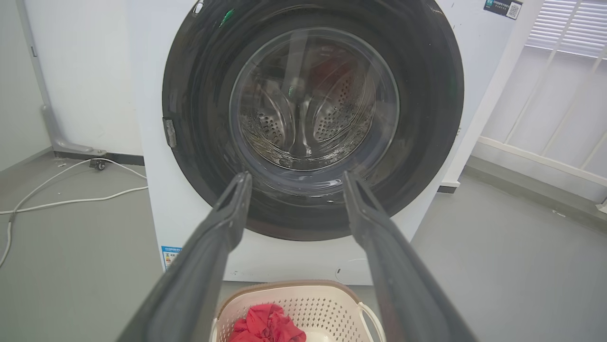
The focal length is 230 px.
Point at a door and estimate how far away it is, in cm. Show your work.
Position in the image: (427, 95)
Opposite edges: (163, 120), (459, 120)
Size in the image = 459 - 163 = 296 px
Physical size ≈ 49.4 cm
Distance from the camera = focal length * physical size / size in the image = 230 * 49.4 / 296 = 38.4 cm
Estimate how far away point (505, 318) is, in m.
0.666
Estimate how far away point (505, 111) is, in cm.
148.2
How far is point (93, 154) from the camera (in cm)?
100.7
